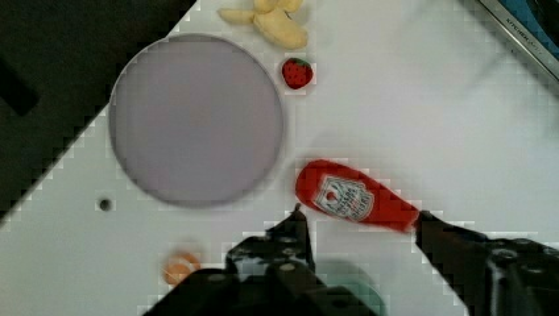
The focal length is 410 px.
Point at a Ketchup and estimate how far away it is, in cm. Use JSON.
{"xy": [352, 198], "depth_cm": 54.5}
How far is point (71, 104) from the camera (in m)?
1.318
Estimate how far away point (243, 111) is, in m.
0.560
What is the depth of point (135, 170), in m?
0.548
